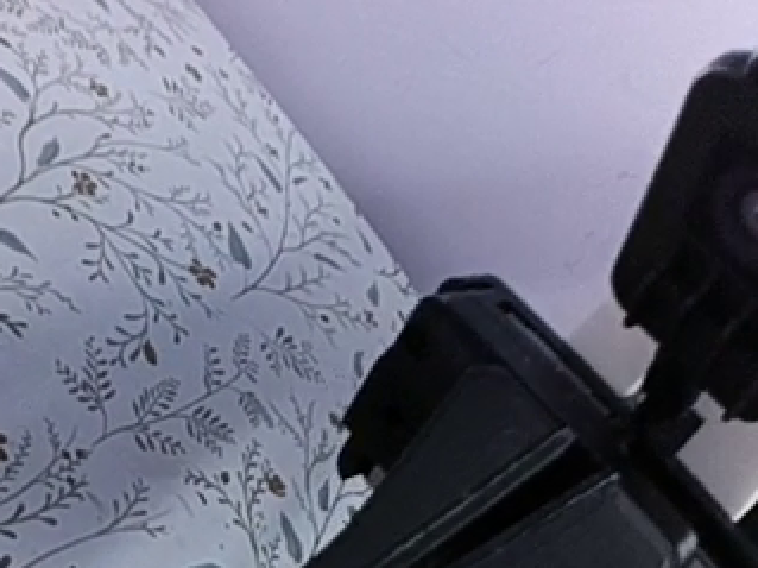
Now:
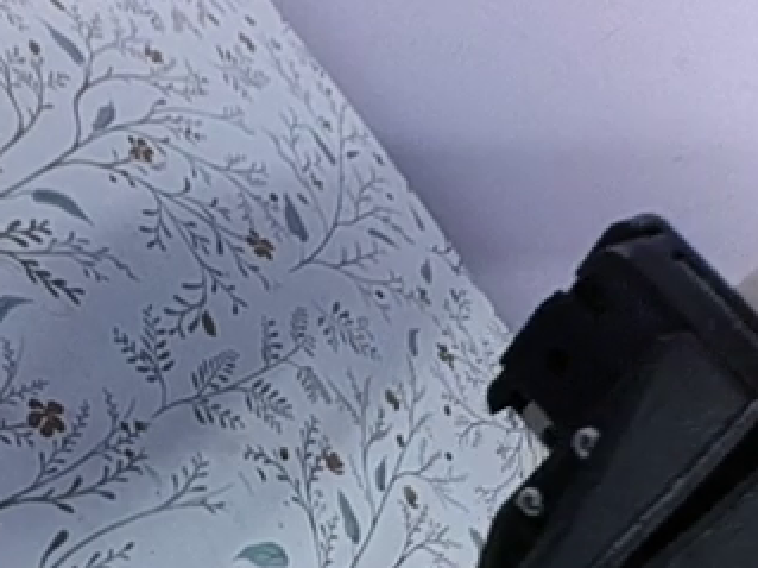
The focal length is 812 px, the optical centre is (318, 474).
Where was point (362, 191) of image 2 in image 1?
[308, 217]
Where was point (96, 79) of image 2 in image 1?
[41, 116]
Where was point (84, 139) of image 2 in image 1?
[28, 175]
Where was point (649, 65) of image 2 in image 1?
[593, 83]
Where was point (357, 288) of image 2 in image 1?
[301, 313]
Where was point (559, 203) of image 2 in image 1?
[506, 222]
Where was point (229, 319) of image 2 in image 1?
[170, 348]
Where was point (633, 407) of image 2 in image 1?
moved
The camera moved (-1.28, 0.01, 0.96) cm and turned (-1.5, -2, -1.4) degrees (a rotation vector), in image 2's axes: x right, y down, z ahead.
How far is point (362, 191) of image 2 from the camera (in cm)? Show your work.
Match in image 1: (308, 217)
Lens distortion: too large to triangulate
Depth ~ 51.8 cm
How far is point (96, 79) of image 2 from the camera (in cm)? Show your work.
Match in image 1: (41, 116)
Lens distortion: too large to triangulate
Depth ~ 33.4 cm
